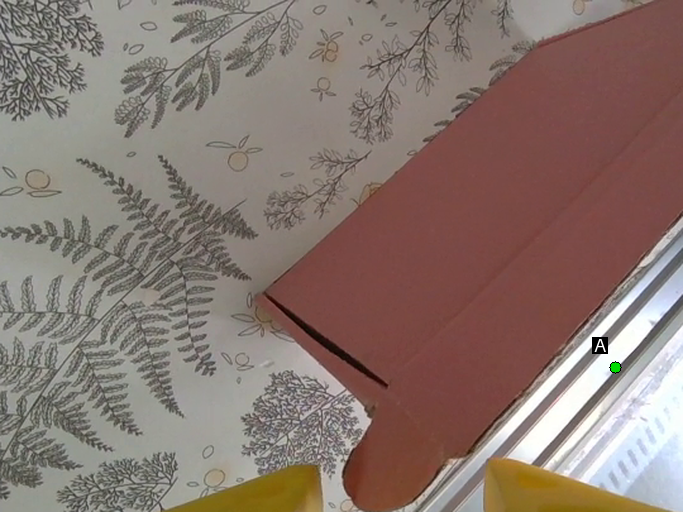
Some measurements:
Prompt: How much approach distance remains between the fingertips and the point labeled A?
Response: 8.3 in.

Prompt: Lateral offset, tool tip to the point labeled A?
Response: 5.9 in to the right.

